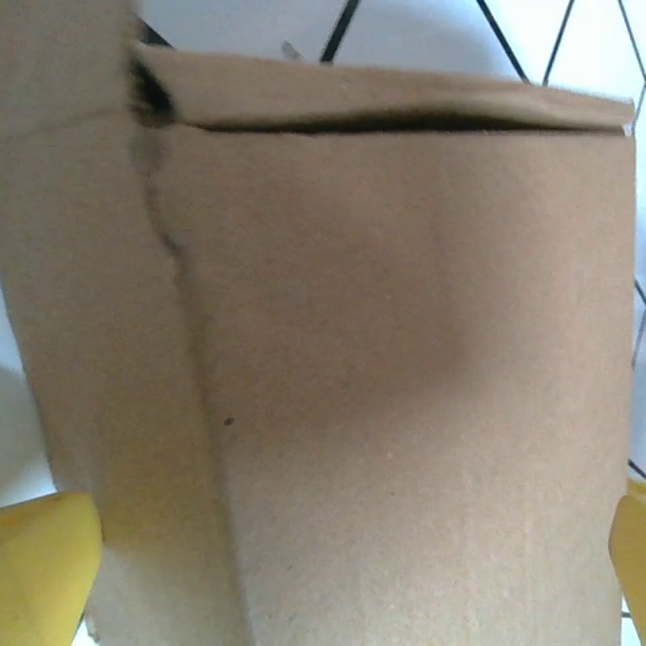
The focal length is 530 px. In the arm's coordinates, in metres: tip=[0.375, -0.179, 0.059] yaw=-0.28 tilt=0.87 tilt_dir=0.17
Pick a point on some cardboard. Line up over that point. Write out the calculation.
Cardboard: pixel (318, 302)
Spot straight below the gripper: (202, 451)
Error right in the picture ≈ -0.014 m, after correcting for the viewing angle (in raw pixels, the point is right of the landing spot)
Error up in the picture ≈ 0.040 m
Picture right, in the arm's axes = (cos(yaw), sin(yaw)) = (cos(-0.28), sin(-0.28)) = (0.961, -0.276)
Picture up, in the arm's axes = (-sin(yaw), cos(yaw)) = (0.276, 0.961)
Move = error right × picture right + error up × picture up = -0.014 × (0.961, -0.276) + 0.040 × (0.276, 0.961) = (-0.002, 0.042) m
Goal = tip + move = (0.375, -0.179) + (-0.002, 0.042) = (0.373, -0.137) m
Distance to move = √((-0.002)² + 0.042²) = 0.042 m
Lined up already (within 0.02 m)? 0.042 ≥ 0.02, so no
